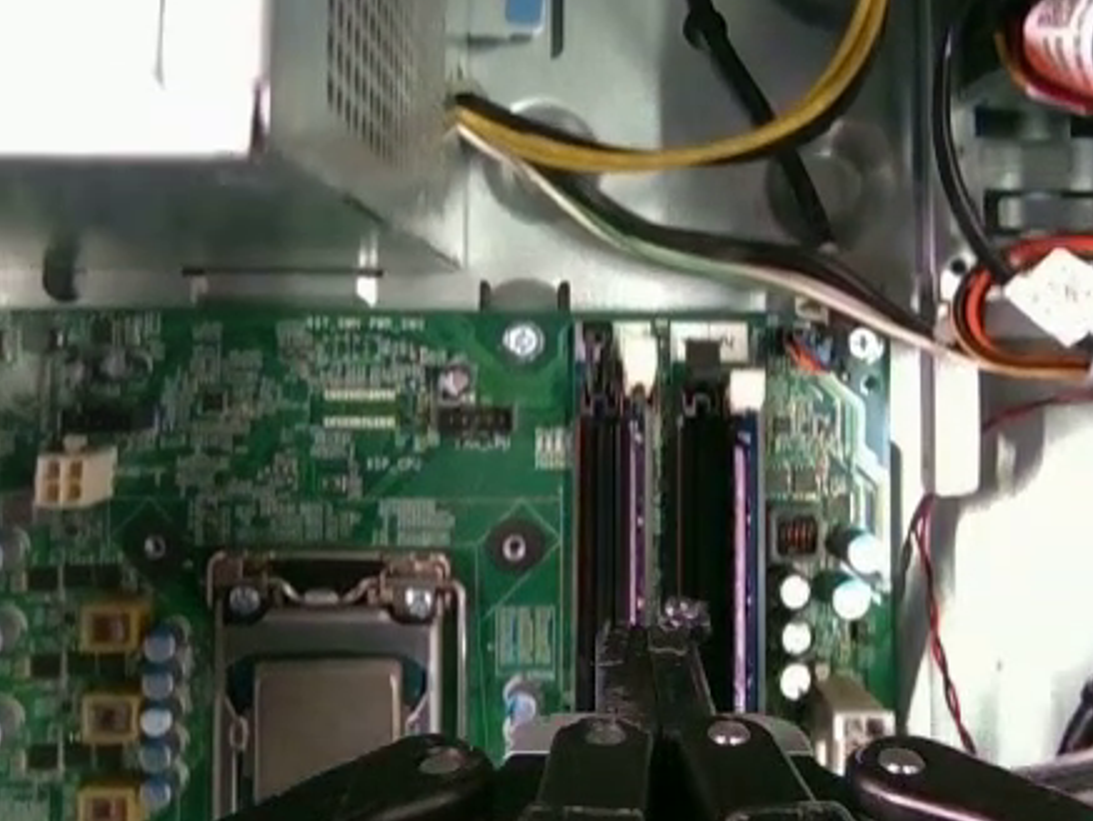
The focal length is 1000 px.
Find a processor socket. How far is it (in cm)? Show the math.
Position in the image: (328, 669)
Edges: (220, 683), (465, 672)
Span in pixels = √((465 − 220)² + (683 − 672)²) = 245 px
Physical span ≈ 5.0 cm
Depth = focal length × physical span ÷ span in pixels = 1000 × 5.0 ÷ 245 = 20.4 cm
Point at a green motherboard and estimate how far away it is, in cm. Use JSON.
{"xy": [293, 419], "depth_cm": 21.0}
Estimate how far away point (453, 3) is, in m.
0.198
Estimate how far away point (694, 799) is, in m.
0.093
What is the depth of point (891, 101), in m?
0.227
